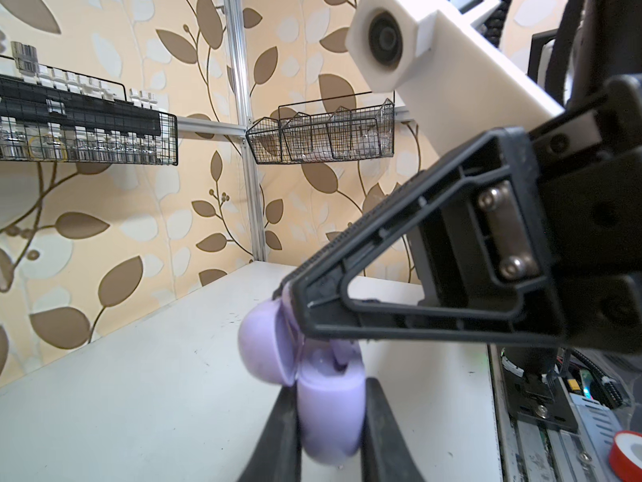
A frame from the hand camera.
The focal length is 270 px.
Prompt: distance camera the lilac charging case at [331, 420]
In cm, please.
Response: ~6.9 centimeters

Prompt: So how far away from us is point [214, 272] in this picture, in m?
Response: ~0.833 meters

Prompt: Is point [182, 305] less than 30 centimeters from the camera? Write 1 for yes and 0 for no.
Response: 0

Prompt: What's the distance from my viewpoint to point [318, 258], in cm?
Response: ~7.8 centimeters

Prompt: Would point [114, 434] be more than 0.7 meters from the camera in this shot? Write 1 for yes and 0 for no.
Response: 0

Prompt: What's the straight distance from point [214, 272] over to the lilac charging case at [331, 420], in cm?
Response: ~83.2 centimeters

